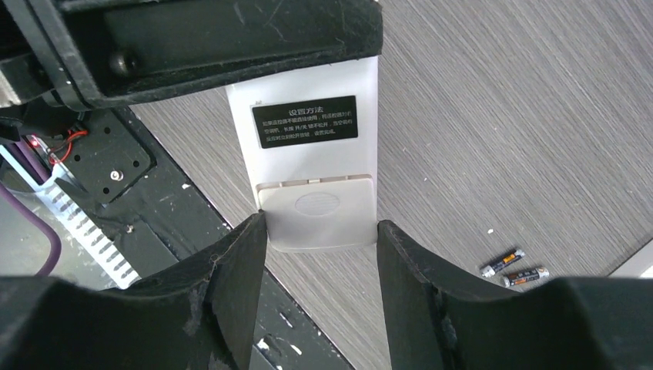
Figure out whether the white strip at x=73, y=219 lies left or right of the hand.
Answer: left
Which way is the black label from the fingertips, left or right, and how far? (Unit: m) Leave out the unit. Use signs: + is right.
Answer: -0.002
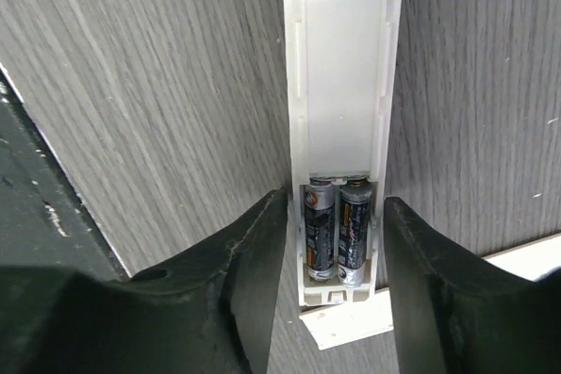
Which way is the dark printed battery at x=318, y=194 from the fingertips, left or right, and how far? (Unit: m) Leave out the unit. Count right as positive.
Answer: -0.004
